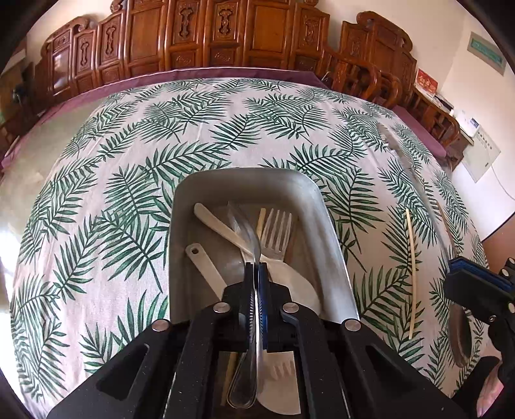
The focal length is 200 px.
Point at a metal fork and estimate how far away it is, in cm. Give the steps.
Pixel: (272, 250)
Edge pixels: (262, 230), (289, 238)
Apparent span = √((289 − 262)² + (238 − 230)²) = 28 px
True span ≈ 2.7 cm
Depth = focal length × true span ÷ apparent span = 200 × 2.7 ÷ 28 = 19.3 cm
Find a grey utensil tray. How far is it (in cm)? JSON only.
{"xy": [313, 252], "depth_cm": 18.1}
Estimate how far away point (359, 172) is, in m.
0.275
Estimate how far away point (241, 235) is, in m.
0.184
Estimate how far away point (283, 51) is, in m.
0.808
